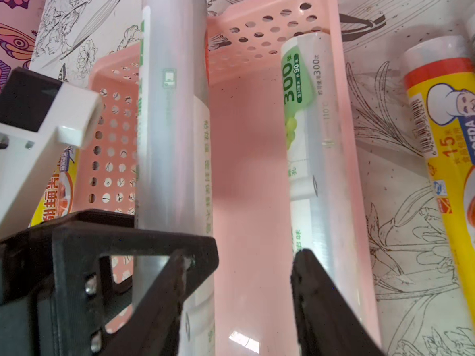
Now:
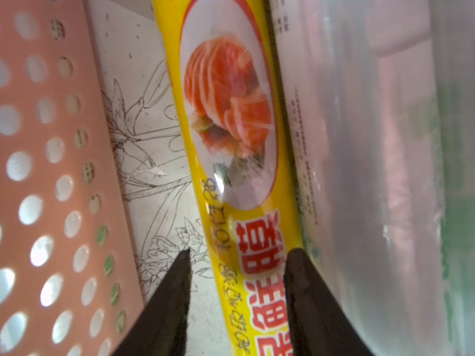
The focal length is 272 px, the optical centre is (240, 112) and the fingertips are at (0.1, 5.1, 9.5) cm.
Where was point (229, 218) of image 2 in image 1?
out of view
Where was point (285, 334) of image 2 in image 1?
out of view
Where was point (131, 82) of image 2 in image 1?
[385, 206]
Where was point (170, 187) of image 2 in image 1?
[417, 295]
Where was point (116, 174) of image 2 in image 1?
[371, 275]
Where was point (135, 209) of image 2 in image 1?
[383, 309]
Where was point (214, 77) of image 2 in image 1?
out of view
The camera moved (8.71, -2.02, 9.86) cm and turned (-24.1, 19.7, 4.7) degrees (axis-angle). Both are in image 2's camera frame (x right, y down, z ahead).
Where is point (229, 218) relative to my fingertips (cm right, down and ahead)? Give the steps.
Match in image 1: out of view, so can't triangulate
Estimated depth ~ 9.8 cm
Right of the camera ~ -0.4 cm
Down from the camera ~ 3.6 cm
Offset = (right, down, depth) - fingertips = (-0.4, 3.6, 9.8) - (0.1, 5.1, 9.5) = (-0.5, -1.5, 0.3) cm
Between the fingers? maybe
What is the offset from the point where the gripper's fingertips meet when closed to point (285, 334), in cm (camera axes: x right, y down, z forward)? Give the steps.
Match in image 1: out of view, so can't triangulate
Estimated depth ~ 10.4 cm
Right of the camera ~ 1.7 cm
Down from the camera ~ 8.0 cm
Offset = (right, down, depth) - fingertips = (1.7, 8.0, 10.4) - (0.1, 5.1, 9.5) = (1.6, 2.9, 0.9) cm
Between the fingers? no
